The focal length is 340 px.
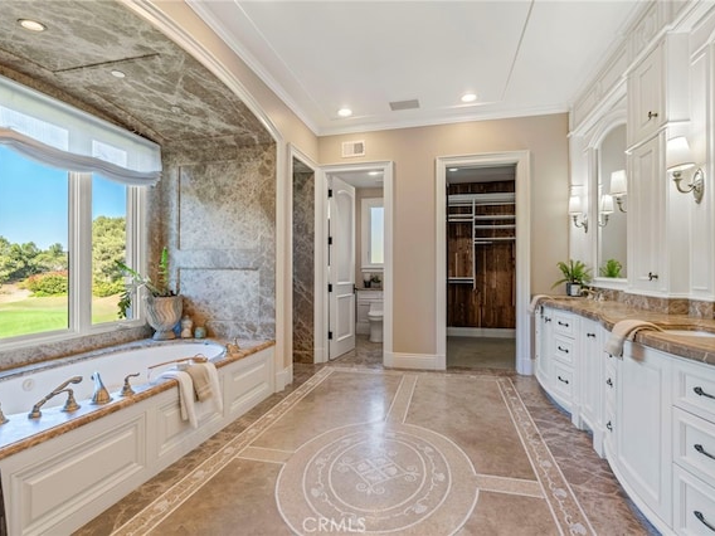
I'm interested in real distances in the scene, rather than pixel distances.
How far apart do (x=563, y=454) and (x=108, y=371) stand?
3.42 m

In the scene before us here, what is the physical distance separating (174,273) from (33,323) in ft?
3.96

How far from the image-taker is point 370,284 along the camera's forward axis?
6.13 meters

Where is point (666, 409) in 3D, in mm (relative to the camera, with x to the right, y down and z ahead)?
(1298, 594, 1404)

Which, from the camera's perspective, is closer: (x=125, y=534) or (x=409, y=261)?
(x=125, y=534)

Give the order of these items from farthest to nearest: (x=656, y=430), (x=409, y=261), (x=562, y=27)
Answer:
1. (x=409, y=261)
2. (x=562, y=27)
3. (x=656, y=430)

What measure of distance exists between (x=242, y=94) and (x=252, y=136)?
1.78ft

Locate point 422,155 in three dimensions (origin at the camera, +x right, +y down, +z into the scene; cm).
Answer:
(78, -134, 405)

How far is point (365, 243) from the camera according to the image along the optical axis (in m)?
6.21

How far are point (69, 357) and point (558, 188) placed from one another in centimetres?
478

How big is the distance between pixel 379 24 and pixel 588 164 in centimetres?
243

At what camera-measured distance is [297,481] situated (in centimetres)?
193

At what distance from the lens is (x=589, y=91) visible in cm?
316

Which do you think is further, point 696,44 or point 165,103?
point 165,103

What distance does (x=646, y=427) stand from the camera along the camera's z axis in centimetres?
154

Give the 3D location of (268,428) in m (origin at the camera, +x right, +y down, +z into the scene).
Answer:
(-0.66, 1.20, 2.57)

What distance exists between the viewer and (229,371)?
271 cm

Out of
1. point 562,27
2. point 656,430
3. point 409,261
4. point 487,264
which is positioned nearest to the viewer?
point 656,430

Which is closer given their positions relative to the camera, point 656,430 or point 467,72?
point 656,430

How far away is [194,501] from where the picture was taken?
1.78 meters

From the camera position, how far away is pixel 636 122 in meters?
2.38

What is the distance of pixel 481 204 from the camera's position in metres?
6.01

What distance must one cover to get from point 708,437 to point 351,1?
2922mm
